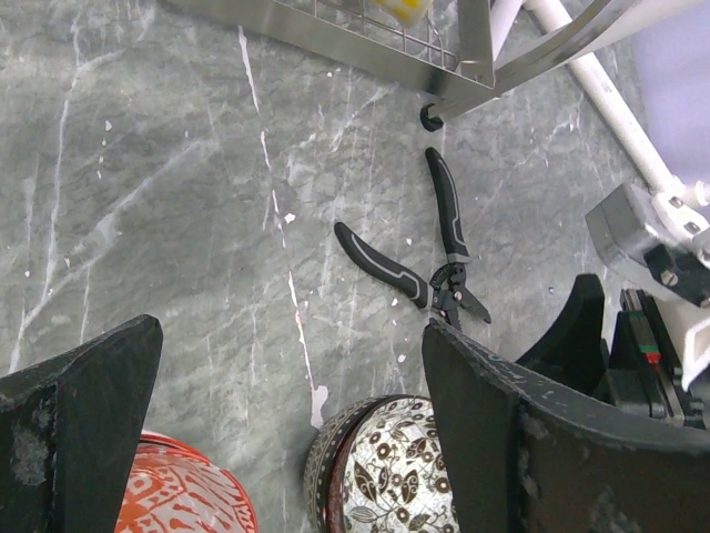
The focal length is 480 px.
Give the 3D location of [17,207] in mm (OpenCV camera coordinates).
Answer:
(-178, -31, 235)

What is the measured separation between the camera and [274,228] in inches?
12.86

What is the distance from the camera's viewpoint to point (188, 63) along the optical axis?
0.301 meters

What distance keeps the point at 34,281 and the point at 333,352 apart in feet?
0.640

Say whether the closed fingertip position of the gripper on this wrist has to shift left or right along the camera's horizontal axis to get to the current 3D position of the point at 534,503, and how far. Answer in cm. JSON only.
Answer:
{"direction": "right", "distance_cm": 4.9}

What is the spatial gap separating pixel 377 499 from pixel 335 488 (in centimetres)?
2.6

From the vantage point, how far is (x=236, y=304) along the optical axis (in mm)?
304

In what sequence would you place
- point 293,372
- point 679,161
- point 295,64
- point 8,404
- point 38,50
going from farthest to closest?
point 679,161
point 295,64
point 293,372
point 38,50
point 8,404

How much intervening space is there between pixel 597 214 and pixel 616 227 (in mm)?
15

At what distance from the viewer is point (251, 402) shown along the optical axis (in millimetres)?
303

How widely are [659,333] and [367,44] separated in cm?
25.6

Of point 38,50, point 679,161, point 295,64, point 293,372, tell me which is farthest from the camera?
point 679,161

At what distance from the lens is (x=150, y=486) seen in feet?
0.561

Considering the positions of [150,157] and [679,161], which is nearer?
[150,157]

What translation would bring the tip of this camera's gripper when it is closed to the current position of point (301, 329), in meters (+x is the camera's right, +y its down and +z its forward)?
(-0.017, 0.025, 0.183)

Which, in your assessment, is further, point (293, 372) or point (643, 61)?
point (643, 61)

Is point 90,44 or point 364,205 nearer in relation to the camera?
point 90,44

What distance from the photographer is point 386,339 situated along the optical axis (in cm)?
37.6

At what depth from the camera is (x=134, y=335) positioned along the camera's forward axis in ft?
0.400

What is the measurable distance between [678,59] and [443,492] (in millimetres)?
713

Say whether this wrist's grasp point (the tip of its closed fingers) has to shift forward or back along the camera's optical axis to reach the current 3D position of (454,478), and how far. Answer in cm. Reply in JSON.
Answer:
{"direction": "back", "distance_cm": 3.0}

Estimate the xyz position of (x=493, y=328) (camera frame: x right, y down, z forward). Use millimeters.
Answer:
(126, 57, 453)

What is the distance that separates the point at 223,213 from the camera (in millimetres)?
305

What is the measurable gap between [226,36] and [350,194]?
0.463 feet

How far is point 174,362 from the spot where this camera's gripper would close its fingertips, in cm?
16.0

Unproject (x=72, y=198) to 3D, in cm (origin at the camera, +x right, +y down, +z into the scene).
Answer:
(-15.7, -3.8, 25.2)

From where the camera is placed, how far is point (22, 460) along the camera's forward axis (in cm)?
7.3
